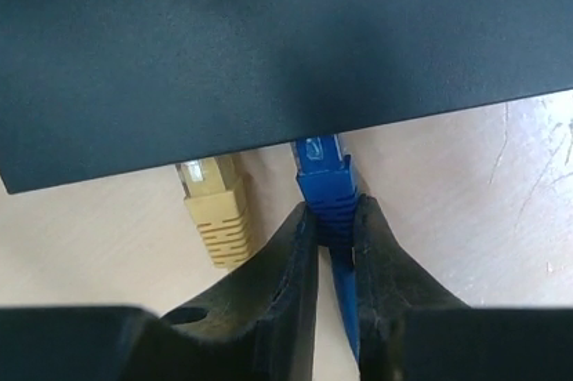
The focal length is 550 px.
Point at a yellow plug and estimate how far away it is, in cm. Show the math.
Location: (214, 200)
Edge pixels: (192, 218), (246, 207)
Size in pixels = √((246 − 192)² + (218 − 207)²) = 55 px
Physical size ≈ 1.4 cm
Depth = focal length × physical size ÷ size in pixels = 550 × 1.4 ÷ 55 = 14.0 cm
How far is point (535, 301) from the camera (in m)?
0.157
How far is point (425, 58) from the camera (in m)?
0.111
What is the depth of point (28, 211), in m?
0.152
